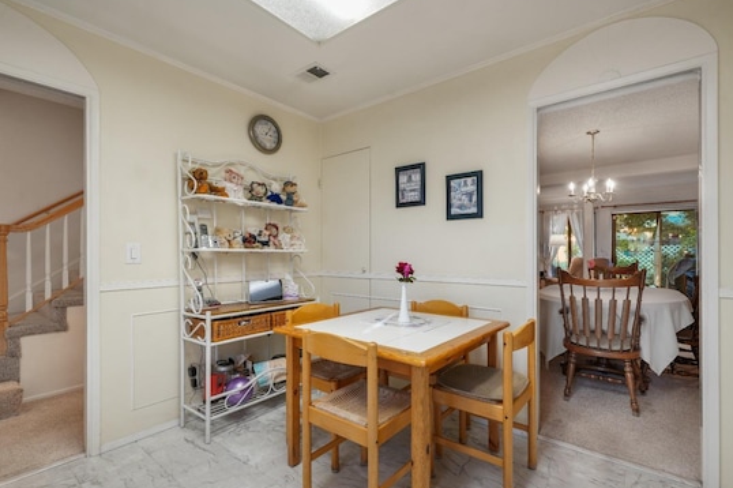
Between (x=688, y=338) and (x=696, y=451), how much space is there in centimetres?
182

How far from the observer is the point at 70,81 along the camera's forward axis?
2.16m

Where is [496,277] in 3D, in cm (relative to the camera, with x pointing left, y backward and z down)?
(-90, -245, 23)

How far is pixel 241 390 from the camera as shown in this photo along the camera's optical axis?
2.52 metres

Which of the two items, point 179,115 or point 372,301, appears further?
point 372,301

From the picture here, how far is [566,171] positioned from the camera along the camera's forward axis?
5954 millimetres

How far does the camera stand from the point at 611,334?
271cm

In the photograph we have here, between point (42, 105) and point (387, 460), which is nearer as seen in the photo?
point (387, 460)

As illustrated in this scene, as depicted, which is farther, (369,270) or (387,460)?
(369,270)

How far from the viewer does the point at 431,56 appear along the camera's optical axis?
8.10ft

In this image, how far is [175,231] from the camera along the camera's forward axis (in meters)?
2.58

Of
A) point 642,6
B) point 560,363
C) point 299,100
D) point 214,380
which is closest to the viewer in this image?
point 642,6

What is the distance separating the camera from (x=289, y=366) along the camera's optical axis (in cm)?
208

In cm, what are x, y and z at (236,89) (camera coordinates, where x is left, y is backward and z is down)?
(101, -294, -121)

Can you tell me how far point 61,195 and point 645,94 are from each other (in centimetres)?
590

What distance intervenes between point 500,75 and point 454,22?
1.84 ft

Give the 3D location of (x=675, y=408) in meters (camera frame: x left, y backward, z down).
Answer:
(-2.34, -2.62, 1.24)

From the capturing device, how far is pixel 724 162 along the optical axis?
171 cm

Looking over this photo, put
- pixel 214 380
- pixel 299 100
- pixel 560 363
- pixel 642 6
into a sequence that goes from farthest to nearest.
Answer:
1. pixel 560 363
2. pixel 299 100
3. pixel 214 380
4. pixel 642 6

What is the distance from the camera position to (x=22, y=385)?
9.77 feet

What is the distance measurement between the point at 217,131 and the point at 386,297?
186cm

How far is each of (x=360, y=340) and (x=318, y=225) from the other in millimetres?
1986

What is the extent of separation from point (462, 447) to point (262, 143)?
104 inches
